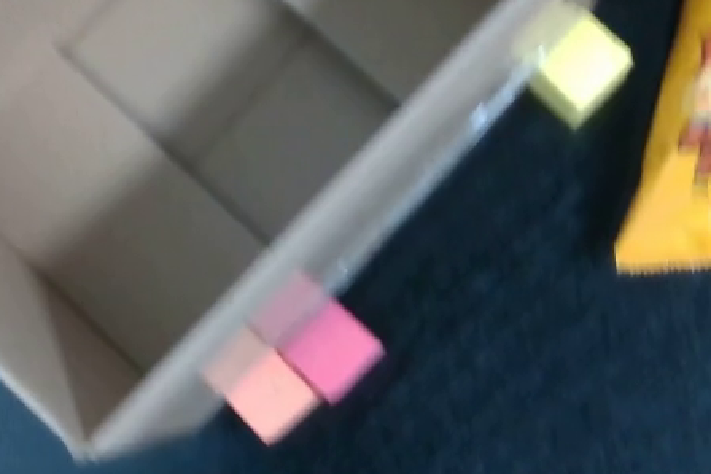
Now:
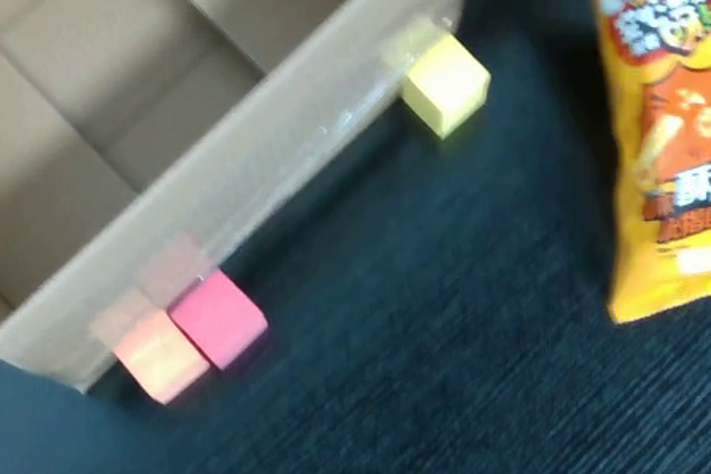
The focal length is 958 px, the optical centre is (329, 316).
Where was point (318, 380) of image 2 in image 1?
[442, 405]
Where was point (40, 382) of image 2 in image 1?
hidden
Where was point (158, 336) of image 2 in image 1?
[270, 381]
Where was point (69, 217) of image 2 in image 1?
[164, 240]
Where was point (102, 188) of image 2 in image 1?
[196, 206]
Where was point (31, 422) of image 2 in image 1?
[145, 459]
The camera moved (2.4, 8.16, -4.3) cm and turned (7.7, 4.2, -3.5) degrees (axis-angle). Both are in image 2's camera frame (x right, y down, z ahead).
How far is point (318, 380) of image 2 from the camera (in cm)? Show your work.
In image 1: (442, 405)
Lens distortion: small
Corrected for the turn = (442, 405) rotated by (-7.7, -4.2, 3.5) degrees = (363, 541)
Shift in y = 541 − 380 = 161 px
Pixels from centre = 541 − 316 = 225 px
Depth = (focal length × move down − pixels from centre × move ahead) ÷ shift = (958 × 8.16 − 225 × (-4.3)) ÷ 161 = (7817.28 − (-967.5)) ÷ 161 = 8784.78 ÷ 161 = 54.6 cm
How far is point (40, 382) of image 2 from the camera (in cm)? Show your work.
In image 1: hidden, so can't triangulate
Depth by eye ≈ 56.0 cm
